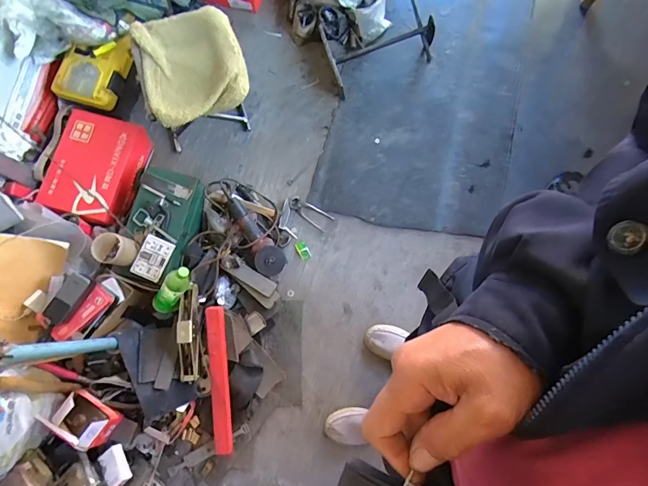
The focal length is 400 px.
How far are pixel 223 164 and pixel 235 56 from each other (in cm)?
34.3

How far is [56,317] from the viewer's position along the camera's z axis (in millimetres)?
953

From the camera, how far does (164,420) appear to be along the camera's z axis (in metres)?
1.117

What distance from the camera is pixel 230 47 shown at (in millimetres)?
1070

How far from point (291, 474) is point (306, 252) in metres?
0.662

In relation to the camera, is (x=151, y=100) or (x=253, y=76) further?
(x=253, y=76)

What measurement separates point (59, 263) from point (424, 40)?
1206 millimetres

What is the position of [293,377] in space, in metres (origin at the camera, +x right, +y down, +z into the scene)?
(-0.095, 0.414, 1.227)

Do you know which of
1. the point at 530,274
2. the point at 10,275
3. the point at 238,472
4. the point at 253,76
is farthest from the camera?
the point at 253,76

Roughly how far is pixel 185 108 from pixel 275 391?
0.865 meters

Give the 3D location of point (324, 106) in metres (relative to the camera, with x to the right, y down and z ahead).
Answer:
(0.000, -0.464, 1.350)

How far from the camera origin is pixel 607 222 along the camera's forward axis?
229 millimetres

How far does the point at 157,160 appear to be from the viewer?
1.241 metres

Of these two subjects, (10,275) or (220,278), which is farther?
(220,278)

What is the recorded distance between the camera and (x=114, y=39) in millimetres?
1086

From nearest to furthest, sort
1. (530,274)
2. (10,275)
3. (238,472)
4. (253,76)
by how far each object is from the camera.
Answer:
(530,274) → (10,275) → (238,472) → (253,76)

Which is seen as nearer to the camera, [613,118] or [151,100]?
[151,100]

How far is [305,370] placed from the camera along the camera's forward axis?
123.5cm

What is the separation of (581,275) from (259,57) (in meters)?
1.277

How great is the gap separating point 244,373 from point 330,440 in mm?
327

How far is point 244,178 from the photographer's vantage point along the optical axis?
4.300 ft

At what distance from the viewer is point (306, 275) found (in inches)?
51.18

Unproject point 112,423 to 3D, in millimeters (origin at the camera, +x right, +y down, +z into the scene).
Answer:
(-543, 464, 1021)
